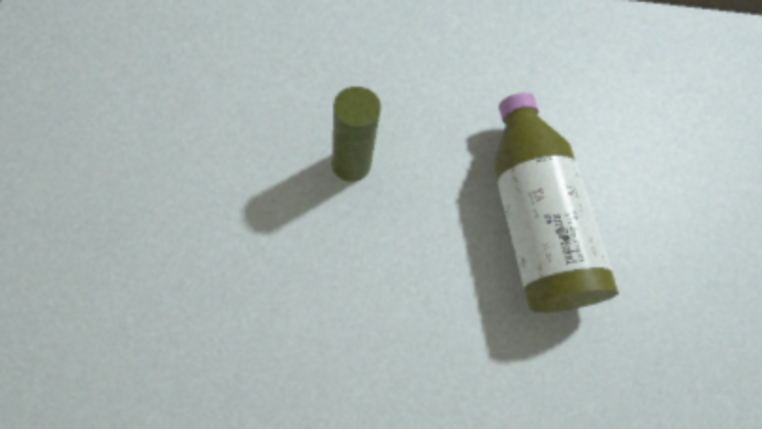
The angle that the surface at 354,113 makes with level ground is 1 degree.
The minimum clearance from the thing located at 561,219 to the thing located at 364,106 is 9.5 centimetres.
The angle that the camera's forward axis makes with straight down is 23 degrees.
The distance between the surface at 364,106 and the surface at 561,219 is 15.7 centimetres.
